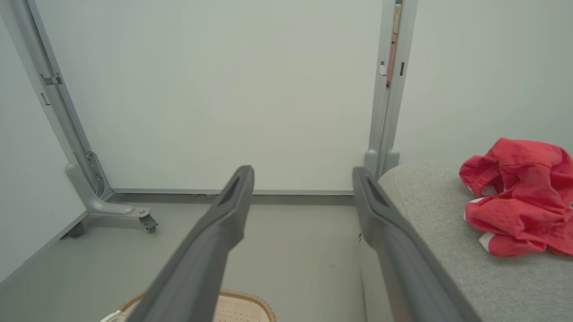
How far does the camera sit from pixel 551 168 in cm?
25.8

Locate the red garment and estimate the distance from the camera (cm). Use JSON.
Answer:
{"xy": [531, 199], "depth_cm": 25.1}

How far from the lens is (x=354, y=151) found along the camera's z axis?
2.594 feet

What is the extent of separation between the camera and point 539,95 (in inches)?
25.47

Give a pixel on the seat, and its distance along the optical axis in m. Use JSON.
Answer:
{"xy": [502, 290], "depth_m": 0.238}

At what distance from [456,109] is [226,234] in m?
0.814

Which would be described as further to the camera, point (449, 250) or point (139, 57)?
point (139, 57)

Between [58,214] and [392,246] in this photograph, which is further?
[58,214]

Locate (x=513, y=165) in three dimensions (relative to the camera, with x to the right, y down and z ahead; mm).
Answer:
(257, 5, 265)

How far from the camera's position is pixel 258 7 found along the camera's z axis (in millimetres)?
624

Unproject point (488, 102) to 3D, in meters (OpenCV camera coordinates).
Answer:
(0.578, -0.169, 0.672)

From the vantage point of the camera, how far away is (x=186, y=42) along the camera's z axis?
680 millimetres

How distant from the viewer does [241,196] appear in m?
0.095

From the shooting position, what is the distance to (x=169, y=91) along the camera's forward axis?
75.2cm

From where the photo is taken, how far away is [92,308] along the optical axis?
2.046ft

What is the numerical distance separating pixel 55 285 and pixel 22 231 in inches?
6.95

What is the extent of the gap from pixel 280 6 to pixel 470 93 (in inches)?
22.72

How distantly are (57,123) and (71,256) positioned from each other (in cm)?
41.5

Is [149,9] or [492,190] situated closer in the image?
[492,190]
